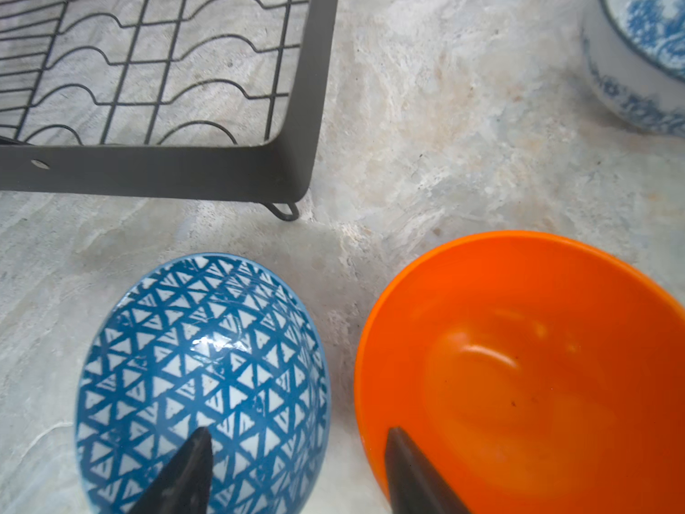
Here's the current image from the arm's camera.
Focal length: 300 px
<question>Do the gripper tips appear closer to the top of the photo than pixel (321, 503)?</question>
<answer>yes</answer>
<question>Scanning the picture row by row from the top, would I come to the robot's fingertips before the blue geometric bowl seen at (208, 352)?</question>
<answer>no</answer>
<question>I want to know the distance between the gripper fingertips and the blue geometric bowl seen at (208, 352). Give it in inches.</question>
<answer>3.9 inches</answer>
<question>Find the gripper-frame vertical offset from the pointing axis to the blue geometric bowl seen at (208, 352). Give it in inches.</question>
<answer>down: 1.3 inches</answer>
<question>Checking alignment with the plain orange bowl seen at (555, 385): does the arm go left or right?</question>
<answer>right</answer>
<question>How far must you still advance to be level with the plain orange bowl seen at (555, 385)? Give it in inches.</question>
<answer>1.5 inches</answer>
